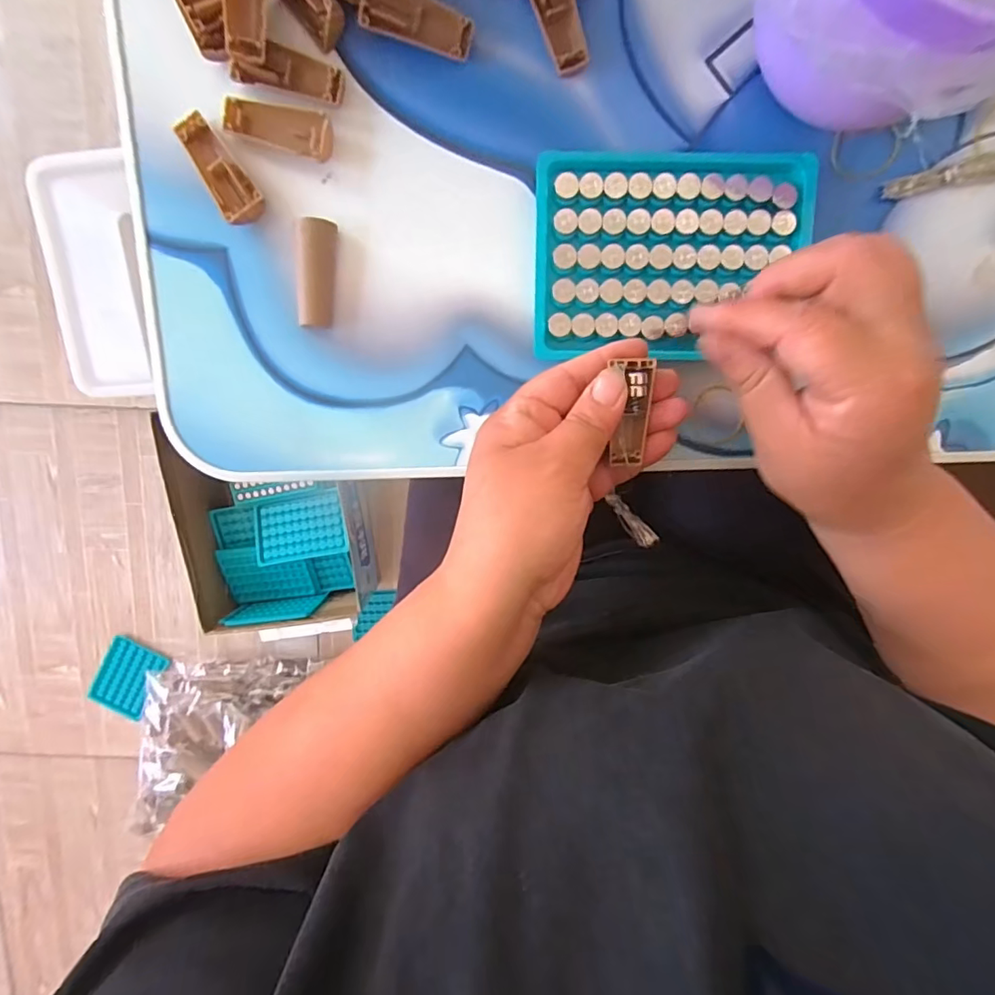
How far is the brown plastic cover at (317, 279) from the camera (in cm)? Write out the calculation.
Edges: (317, 217), (314, 329)
Real size ≈ 5.6 cm
Size in the image = √((317 − 314)² + (329 − 217)²) = 112 px
Focal length ≈ 510 px
Distance = focal length × real size ÷ size in the image = 510 × 5.6 ÷ 112 = 25.5 cm
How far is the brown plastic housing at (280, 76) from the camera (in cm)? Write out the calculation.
Edges: (231, 61), (344, 88)
Real size ≈ 5.4 cm
Size in the image = √((344 − 231)² + (88 − 61)²) = 116 px
Distance = focal length × real size ÷ size in the image = 510 × 5.4 ÷ 116 = 23.7 cm
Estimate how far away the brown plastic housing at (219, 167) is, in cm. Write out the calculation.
Edges: (179, 122), (254, 221)
Real size ≈ 6.0 cm
Size in the image = √((254 − 179)² + (221 − 122)²) = 124 px
Distance = focal length × real size ÷ size in the image = 510 × 6.0 ÷ 124 = 24.7 cm
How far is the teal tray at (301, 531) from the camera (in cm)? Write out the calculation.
Edges: (256, 534), (344, 519)
Real size ≈ 13.2 cm
Size in the image = √((344 − 256)² + (534 − 519)²) = 89 px
Distance = focal length × real size ÷ size in the image = 510 × 13.2 ÷ 89 = 75.6 cm
